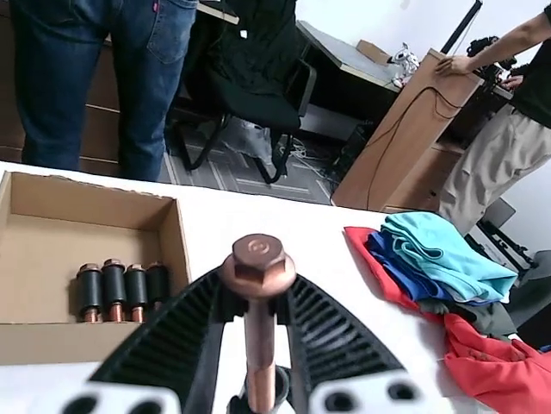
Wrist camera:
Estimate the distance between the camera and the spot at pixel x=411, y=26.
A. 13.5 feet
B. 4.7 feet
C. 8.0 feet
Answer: C
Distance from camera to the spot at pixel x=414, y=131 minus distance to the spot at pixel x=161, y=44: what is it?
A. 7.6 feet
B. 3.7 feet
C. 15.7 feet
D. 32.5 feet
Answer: B
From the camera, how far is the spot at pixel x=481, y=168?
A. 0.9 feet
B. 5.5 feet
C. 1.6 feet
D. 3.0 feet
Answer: B
